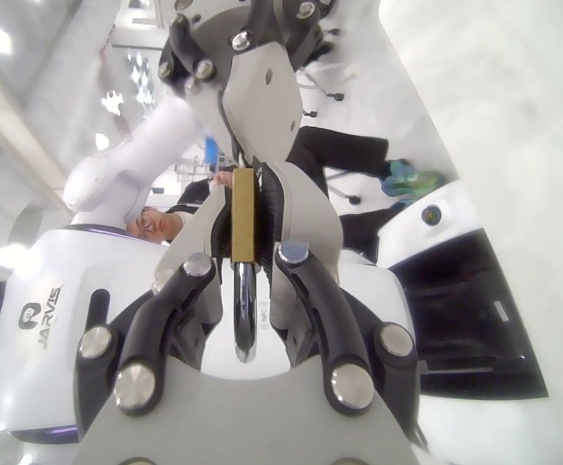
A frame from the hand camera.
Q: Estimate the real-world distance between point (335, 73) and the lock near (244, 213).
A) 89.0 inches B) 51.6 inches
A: A
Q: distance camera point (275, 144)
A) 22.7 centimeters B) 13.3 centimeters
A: B
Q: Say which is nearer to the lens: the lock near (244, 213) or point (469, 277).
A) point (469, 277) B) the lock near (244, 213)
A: B
